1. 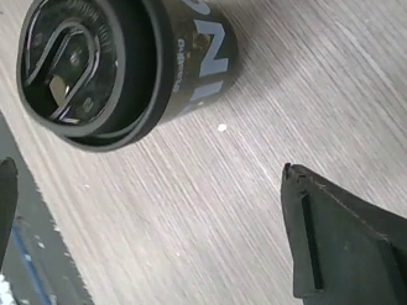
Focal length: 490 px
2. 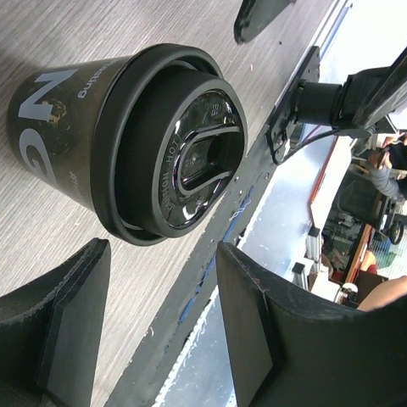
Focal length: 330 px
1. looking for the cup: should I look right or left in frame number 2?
left
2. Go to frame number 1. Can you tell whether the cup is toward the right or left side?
left
